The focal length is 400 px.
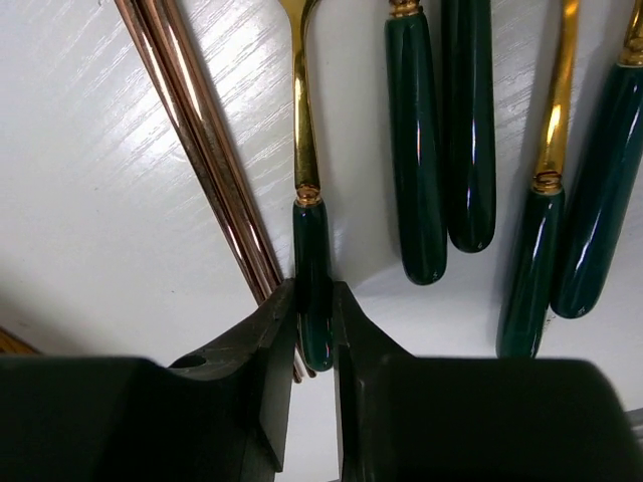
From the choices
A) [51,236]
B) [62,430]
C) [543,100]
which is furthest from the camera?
[51,236]

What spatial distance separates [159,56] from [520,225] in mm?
116

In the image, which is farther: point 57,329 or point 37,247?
point 57,329

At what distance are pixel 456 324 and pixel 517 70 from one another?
0.096m

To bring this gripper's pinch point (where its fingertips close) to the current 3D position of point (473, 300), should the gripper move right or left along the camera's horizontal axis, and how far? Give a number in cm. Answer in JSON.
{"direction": "right", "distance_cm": 6.0}

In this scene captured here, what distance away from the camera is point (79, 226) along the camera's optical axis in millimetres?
144

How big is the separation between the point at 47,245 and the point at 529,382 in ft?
0.570

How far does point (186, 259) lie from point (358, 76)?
92mm

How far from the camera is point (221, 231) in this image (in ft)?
0.458

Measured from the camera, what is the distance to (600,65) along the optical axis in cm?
9.7

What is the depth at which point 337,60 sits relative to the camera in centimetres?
10.3

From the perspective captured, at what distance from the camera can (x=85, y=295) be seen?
6.55 inches

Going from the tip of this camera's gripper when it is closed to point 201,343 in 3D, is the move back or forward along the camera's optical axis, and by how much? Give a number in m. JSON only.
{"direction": "forward", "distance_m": 0.030}

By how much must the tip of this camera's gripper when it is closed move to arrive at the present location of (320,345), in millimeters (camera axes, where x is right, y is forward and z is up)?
(2, 3, -22)

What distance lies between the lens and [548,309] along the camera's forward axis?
151 millimetres

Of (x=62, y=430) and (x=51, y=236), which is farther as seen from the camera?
(x=51, y=236)

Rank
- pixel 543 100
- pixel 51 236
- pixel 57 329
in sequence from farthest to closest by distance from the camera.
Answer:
1. pixel 57 329
2. pixel 51 236
3. pixel 543 100

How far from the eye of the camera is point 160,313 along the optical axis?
16.9 centimetres

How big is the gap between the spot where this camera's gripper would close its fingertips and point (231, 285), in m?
0.033

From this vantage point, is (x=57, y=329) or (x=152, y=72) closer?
(x=152, y=72)

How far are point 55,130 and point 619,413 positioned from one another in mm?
150

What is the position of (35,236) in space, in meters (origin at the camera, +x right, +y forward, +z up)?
(-0.113, 0.149, 0.001)

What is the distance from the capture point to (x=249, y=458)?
6.9 centimetres

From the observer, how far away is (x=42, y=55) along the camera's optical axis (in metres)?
0.109

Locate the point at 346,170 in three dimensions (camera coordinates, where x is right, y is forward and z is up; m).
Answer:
(0.005, 0.121, 0.021)

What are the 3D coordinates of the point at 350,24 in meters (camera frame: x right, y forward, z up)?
(0.005, 0.097, 0.053)

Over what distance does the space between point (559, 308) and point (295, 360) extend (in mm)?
109
